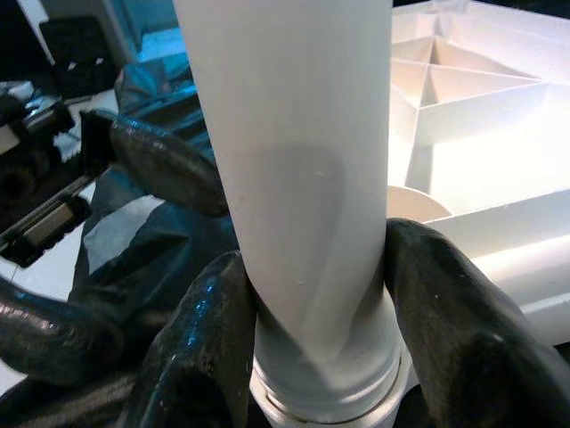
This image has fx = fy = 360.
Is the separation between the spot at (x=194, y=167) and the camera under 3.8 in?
Nope.
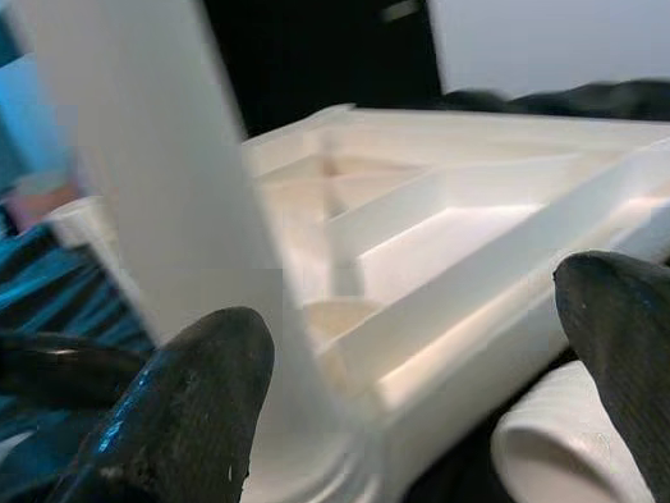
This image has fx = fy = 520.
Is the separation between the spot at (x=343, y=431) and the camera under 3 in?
Nope.
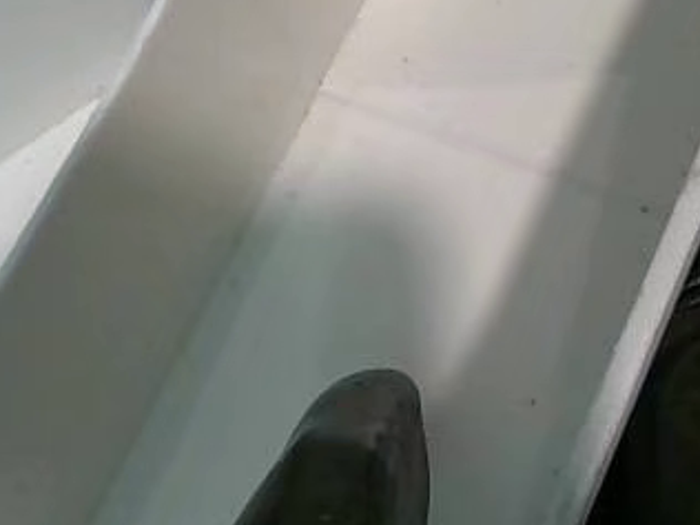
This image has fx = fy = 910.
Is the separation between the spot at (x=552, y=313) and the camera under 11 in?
Yep.
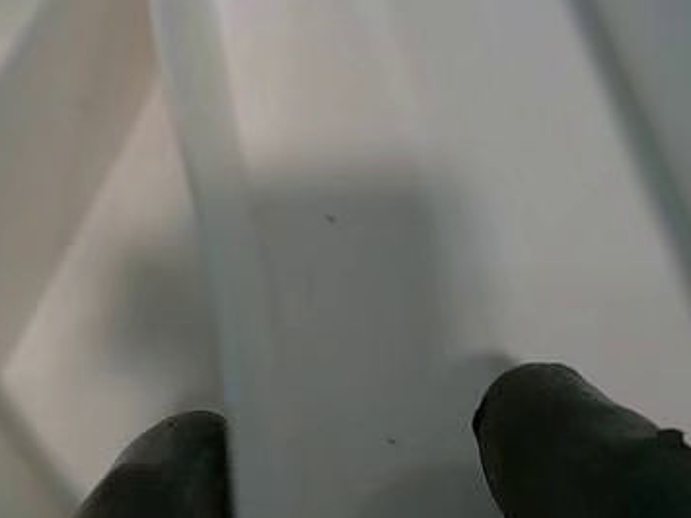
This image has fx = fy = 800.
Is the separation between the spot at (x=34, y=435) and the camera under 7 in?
Yep.
